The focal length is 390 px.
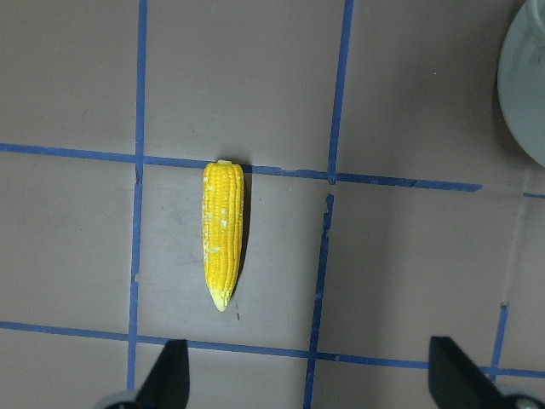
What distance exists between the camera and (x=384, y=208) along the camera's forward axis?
19.24 inches

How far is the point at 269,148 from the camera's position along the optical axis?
481 mm

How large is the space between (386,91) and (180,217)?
0.968 ft

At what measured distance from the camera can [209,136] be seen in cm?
48.1

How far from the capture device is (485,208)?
485 millimetres

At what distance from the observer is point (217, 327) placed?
1.707 feet

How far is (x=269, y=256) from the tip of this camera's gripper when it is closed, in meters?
0.344

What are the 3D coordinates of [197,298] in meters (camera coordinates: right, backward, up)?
(-0.102, -0.515, -0.124)

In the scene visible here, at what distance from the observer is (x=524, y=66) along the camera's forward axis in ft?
1.443

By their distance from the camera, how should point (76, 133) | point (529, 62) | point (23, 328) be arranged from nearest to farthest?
1. point (529, 62)
2. point (76, 133)
3. point (23, 328)

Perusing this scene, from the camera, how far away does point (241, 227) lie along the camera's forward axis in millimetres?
484

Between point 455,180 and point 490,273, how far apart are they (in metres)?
0.130

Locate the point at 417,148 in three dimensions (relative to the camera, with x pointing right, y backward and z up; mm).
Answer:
(171, -476, 67)

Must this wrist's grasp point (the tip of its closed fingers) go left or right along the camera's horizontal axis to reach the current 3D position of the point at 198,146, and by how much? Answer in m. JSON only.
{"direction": "left", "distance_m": 0.107}

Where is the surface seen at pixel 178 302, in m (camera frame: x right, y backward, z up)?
(-0.128, -0.516, -0.130)

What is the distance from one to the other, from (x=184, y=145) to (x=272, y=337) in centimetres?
27.4

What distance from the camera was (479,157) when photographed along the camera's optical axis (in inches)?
18.72

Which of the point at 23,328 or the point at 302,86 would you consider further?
the point at 23,328

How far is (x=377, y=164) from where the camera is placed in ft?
1.576

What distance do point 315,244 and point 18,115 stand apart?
0.401 meters

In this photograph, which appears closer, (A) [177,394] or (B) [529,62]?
(A) [177,394]

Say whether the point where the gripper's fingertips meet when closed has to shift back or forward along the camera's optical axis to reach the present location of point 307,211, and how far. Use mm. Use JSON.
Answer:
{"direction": "forward", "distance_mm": 332}

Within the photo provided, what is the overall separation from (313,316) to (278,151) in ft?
0.717

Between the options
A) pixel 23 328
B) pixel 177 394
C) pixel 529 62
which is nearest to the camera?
pixel 177 394

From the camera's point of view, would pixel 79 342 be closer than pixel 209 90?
No

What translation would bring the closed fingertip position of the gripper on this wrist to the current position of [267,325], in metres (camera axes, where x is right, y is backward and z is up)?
(-0.023, -0.357, -0.101)

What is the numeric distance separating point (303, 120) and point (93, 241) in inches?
12.13
